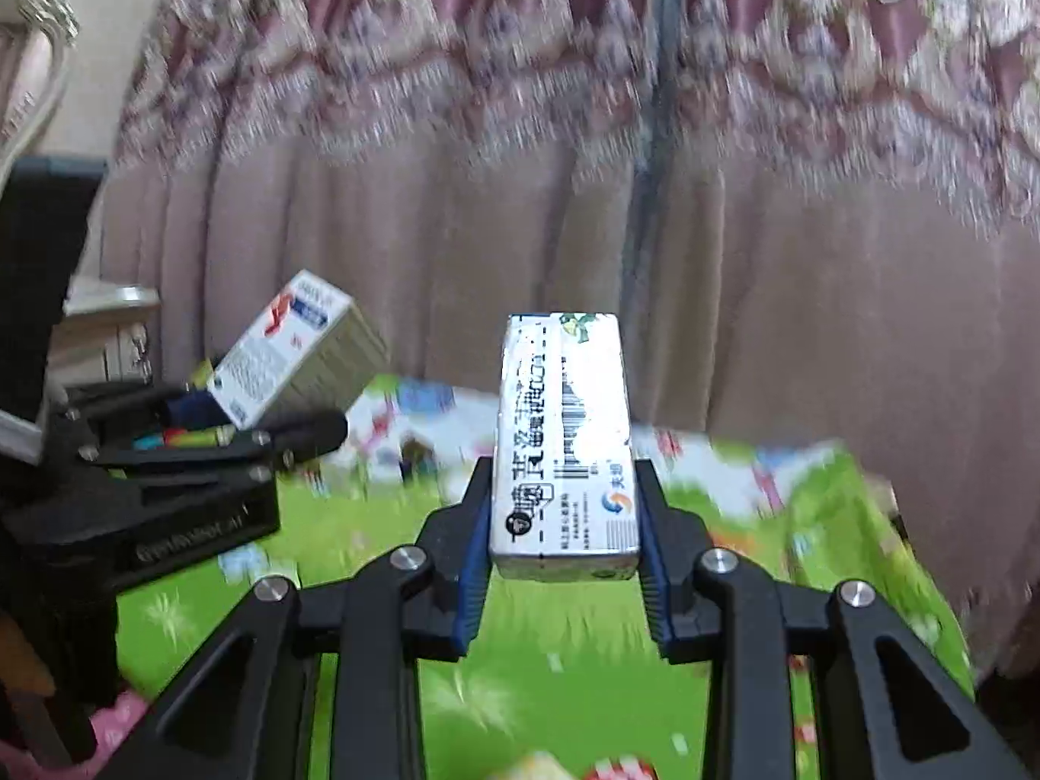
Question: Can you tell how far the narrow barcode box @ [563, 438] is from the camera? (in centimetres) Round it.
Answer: approx. 11 cm

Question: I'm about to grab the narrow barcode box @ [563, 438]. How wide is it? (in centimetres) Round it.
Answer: approx. 3 cm

